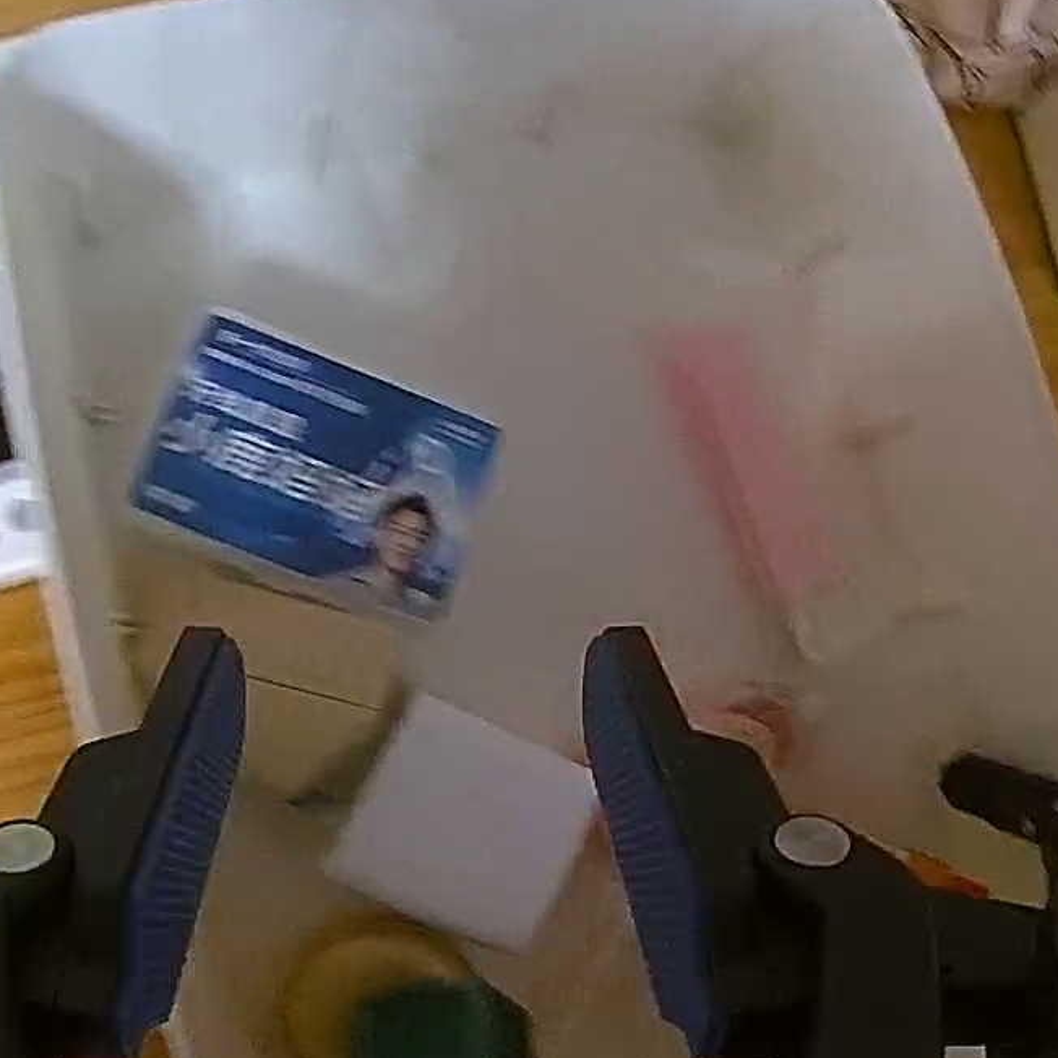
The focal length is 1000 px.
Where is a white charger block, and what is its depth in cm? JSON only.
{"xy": [468, 825], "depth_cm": 23.1}
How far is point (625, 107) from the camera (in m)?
0.307
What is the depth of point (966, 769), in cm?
25.2
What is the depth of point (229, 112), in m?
0.261
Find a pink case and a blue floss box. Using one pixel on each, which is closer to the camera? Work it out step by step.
Pink case: pixel (742, 466), depth ≈ 28.3 cm
Blue floss box: pixel (313, 466), depth ≈ 24.5 cm
Depths: 24.5 < 28.3
Answer: blue floss box
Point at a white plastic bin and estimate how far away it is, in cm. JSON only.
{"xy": [972, 223], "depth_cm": 24.0}
